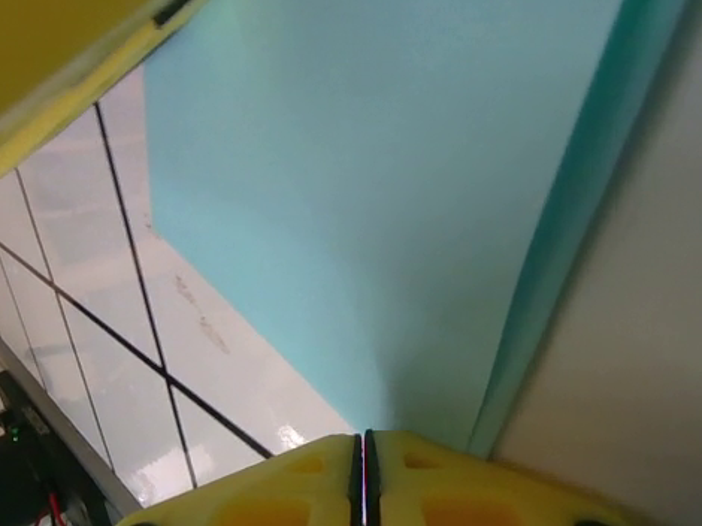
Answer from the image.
The spot at (616, 496) and the blurred yellow slab at pixel (26, 15) differ in depth, and the closer of them is the blurred yellow slab at pixel (26, 15).
The vector from the spot at (465, 342) to the blurred yellow slab at pixel (26, 15) has a length of 60 mm.
The distance between the lens and the spot at (465, 342) is 78 mm.
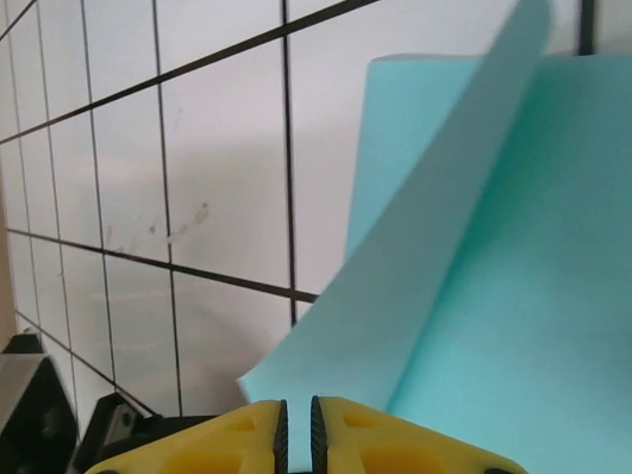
The spot at (494, 366) and the spot at (22, 91) differ in depth, and the closer of them is the spot at (494, 366).
The vector from the paper at pixel (529, 292) to the spot at (556, 33) has a length of 61 mm.
The distance between the lens and the paper at pixel (529, 292) is 120 mm.
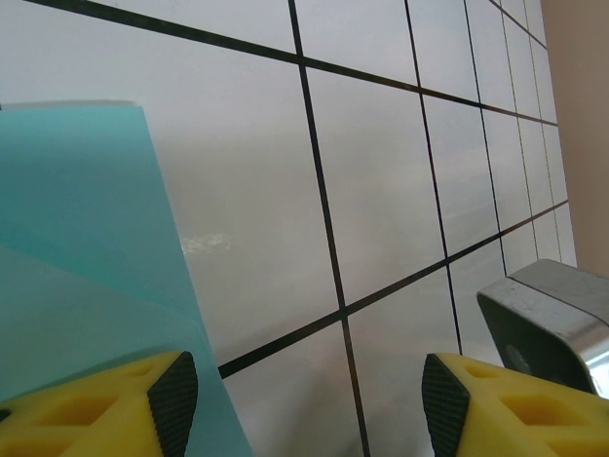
The spot at (408, 81) and the paper at pixel (82, 239) differ in depth, and the closer of them is the paper at pixel (82, 239).
The vector from the spot at (185, 96) to the paper at pixel (82, 239) has a length of 50 mm.
The distance between the lens and the spot at (338, 13) is 170 mm.
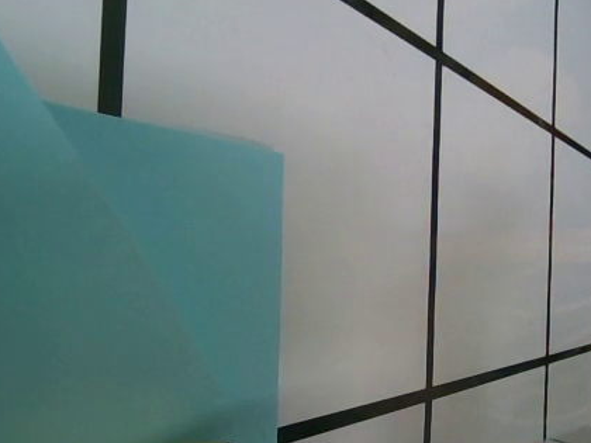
The spot at (389, 82) and the turquoise paper at pixel (72, 322) differ in depth, and the closer of them is the turquoise paper at pixel (72, 322).
The vector from the spot at (279, 303) to the turquoise paper at pixel (72, 322) has a length of 43 mm.
The distance between the lens and the spot at (76, 263) is 86 mm.
